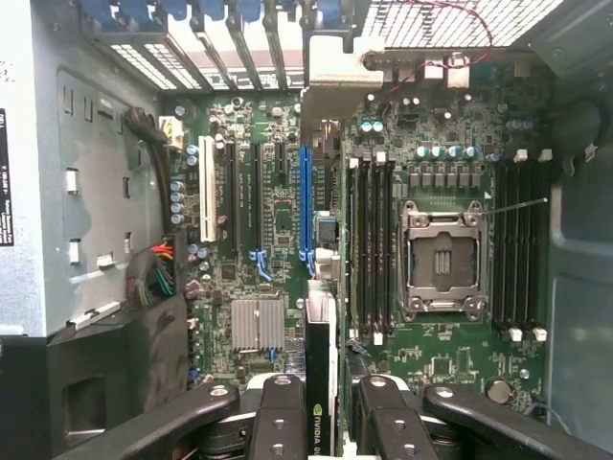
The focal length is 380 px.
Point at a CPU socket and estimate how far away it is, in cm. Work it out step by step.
Pixel: (442, 244)
Opposite edges: (441, 212), (441, 311)
Apparent span = 311 - 212 = 99 px
Physical span ≈ 8.4 cm
Distance = focal length × physical span / apparent span = 380 × 8.4 / 99 = 32.2 cm
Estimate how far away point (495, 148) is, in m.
0.315
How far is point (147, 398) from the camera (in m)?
0.233
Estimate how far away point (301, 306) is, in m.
0.323
